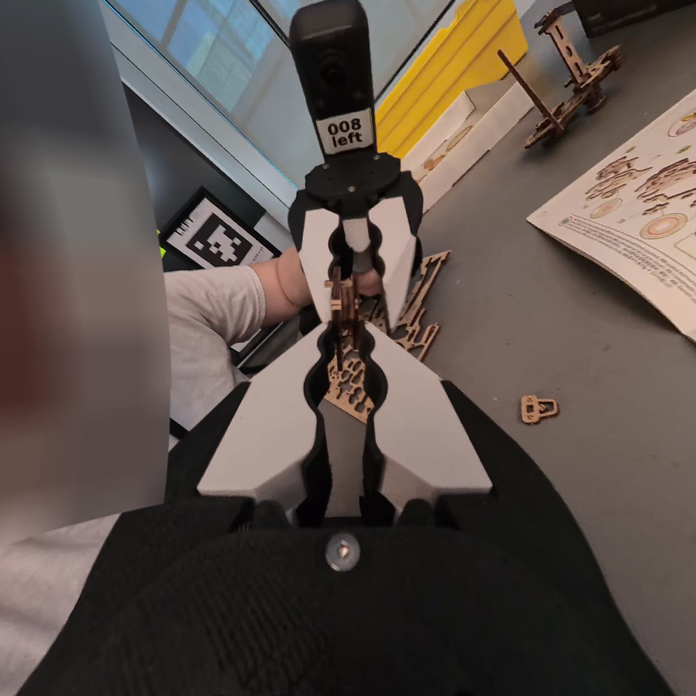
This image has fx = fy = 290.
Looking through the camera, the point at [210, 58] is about eighty-eight inches away.
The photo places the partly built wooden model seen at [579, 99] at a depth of nine inches.
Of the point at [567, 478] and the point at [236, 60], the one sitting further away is the point at [236, 60].
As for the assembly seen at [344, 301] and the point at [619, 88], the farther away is the point at [619, 88].
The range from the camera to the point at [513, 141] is thirteen inches.
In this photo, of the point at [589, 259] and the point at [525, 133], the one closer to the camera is the point at [589, 259].
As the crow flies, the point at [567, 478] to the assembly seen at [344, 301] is five inches.
